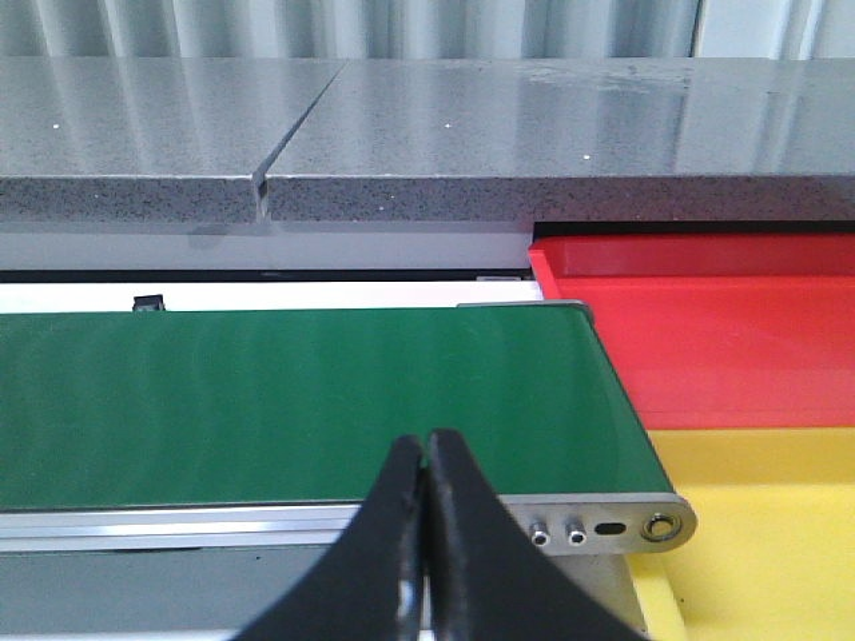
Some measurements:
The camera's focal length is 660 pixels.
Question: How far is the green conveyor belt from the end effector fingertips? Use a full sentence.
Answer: The distance separating the green conveyor belt from the fingertips is 22.1cm.

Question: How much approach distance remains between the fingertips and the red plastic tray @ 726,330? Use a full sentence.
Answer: The gripper's remaining advance to be level with the red plastic tray @ 726,330 is 35.4cm.

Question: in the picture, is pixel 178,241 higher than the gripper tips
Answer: Yes.

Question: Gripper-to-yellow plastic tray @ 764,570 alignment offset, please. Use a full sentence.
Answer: To face the yellow plastic tray @ 764,570 head-on, the hand should translate 15.1cm right and 14.9cm down.

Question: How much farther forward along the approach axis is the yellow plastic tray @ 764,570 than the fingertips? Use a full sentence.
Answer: The forward offset of the yellow plastic tray @ 764,570 from the gripper's fingertips along the gripper's pointing direction is 14.4cm.

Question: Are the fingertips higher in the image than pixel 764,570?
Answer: Yes.

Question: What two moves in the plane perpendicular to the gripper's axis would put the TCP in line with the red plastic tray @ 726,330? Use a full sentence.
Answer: To line the gripper up with the red plastic tray @ 726,330 in its own frame, it should move 21.7cm right and 11.8cm down.

